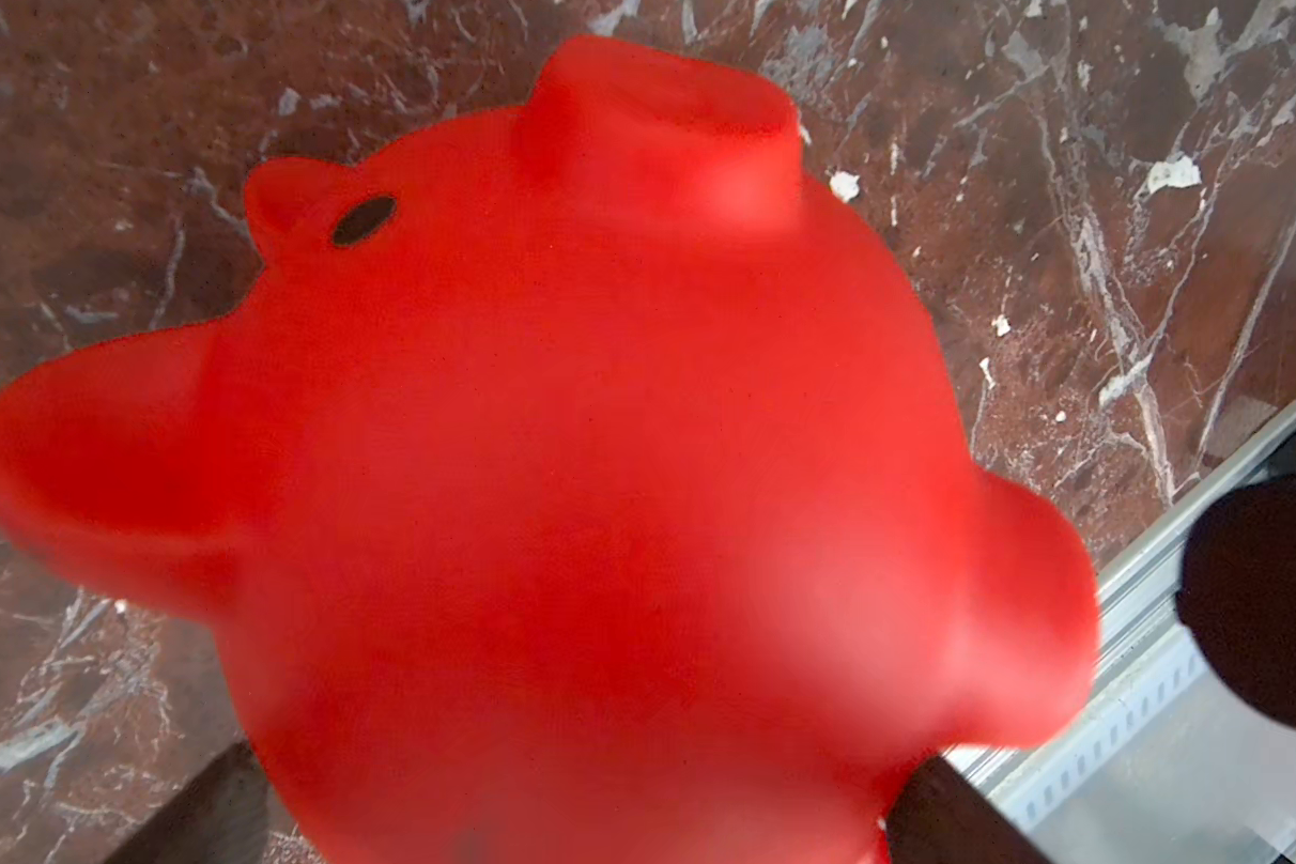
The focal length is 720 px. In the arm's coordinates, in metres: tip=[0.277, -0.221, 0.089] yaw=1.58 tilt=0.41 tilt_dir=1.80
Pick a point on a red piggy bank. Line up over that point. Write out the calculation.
Red piggy bank: pixel (558, 497)
Going straight down, the gripper lands at: (573, 784)
Gap right in the image ≈ -0.005 m
Gap up in the image ≈ 0.047 m
Image right, in the arm's axes = (cos(yaw), sin(yaw)) = (cos(1.58), sin(1.58)) = (-0.009, 1.000)
Image up, in the arm's axes = (-sin(yaw), cos(yaw)) = (-1.000, -0.009)
Move = gap right × image right + gap up × image up = -0.005 × (-0.009, 1.000) + 0.047 × (-1.000, -0.009) = (-0.047, -0.005) m
New position = tip + move = (0.277, -0.221) + (-0.047, -0.005) = (0.230, -0.226) m
Length of the move = √((-0.047)² + (-0.005)²) = 0.047 m
Lined up already (within 0.02 m)? 0.047 ≥ 0.02, so no
